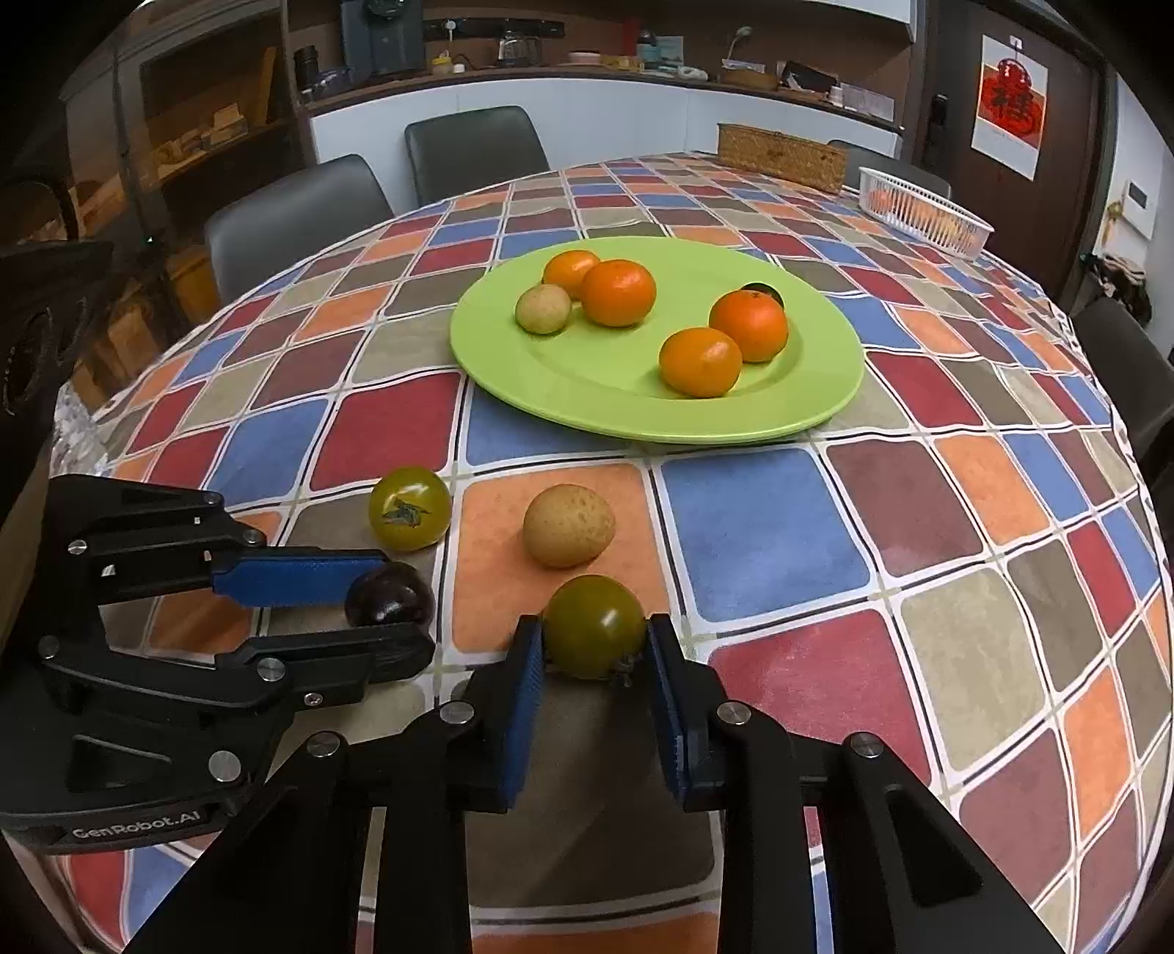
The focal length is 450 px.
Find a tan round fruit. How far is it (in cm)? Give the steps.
Position in the image: (569, 525)
Edges: (522, 527), (615, 527)
Size in pixels = 615 - 522 = 93 px
Real size: about 2.9 cm
Distance = focal length * real size / size in pixels = 450 * 2.9 / 93 = 14.0 cm
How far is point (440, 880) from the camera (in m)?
0.04
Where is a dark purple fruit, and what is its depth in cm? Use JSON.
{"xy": [389, 596], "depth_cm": 11.7}
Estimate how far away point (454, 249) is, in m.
0.34
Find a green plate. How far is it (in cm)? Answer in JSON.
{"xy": [624, 397], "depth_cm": 17.8}
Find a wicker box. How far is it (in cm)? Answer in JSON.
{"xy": [782, 156], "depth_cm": 60.9}
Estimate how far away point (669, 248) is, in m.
0.28
